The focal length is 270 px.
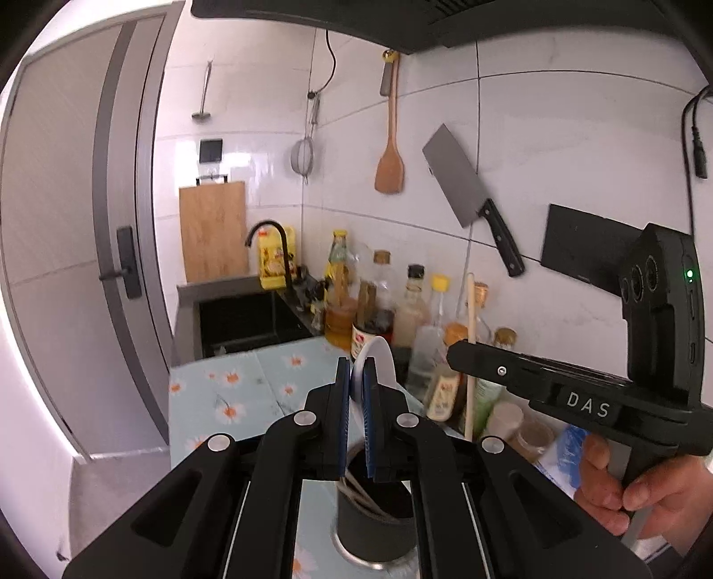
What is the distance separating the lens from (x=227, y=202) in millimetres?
886

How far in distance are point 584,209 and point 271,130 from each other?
3.381 ft

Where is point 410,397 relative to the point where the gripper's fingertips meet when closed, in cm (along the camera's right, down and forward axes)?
(10.1, 16.3, 38.3)

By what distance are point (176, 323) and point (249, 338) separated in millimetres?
340

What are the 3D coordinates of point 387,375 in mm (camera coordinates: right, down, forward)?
(16, 44, 151)

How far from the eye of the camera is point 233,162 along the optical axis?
0.854 meters

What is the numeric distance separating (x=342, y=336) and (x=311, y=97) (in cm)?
86.3

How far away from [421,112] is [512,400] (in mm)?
570

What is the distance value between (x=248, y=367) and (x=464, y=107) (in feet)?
2.268

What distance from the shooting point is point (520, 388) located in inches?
4.51

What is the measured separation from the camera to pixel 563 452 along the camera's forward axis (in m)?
0.260

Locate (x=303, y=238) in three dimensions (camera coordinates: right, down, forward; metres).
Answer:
(-0.228, -0.242, 1.095)

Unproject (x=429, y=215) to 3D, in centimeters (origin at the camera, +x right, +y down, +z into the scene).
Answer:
(13.7, -16.2, 51.1)

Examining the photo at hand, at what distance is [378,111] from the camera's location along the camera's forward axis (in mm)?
568

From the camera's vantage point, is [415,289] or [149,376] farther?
[149,376]

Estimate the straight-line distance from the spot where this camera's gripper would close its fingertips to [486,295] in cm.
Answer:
33.1

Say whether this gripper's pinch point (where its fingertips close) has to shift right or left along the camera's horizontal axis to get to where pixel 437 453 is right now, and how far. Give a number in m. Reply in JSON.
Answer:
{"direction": "right", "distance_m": 0.021}

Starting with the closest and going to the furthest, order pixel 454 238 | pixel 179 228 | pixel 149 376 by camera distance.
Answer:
pixel 454 238 < pixel 179 228 < pixel 149 376

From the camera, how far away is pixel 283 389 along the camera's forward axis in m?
0.525

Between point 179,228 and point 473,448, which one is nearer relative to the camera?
point 473,448

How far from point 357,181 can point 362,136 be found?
0.127 meters

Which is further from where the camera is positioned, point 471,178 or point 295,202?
point 295,202

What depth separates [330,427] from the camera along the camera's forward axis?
80mm

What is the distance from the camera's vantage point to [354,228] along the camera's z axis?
749 mm

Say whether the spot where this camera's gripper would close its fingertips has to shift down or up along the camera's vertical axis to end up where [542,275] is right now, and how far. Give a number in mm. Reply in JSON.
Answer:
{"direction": "up", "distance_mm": 67}

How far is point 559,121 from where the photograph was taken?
246 mm

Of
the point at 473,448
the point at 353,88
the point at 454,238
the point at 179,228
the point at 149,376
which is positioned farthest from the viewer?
the point at 149,376
